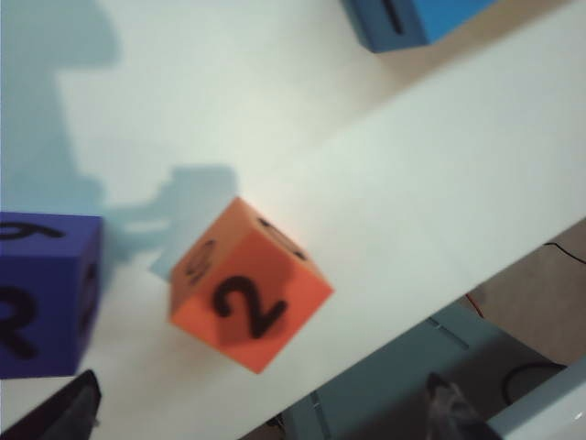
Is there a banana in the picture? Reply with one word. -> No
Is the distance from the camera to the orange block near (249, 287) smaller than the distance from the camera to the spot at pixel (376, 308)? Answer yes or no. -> yes
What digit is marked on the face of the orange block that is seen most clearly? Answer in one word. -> Two
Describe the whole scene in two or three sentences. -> Three coloured blocks with black markings sit on a pale surface, with soft shadows falling across it. One is orange, one is dark blue or purple at the left, and a brighter blue one is partly cut off at the top. Dark gripper tips show at the bottom, and beyond the edge of the surface there is a grey-green area and some thin cables.
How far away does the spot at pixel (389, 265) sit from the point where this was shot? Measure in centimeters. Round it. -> 25 cm
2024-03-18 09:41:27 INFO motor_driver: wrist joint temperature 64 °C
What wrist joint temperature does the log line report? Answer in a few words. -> 64 °C
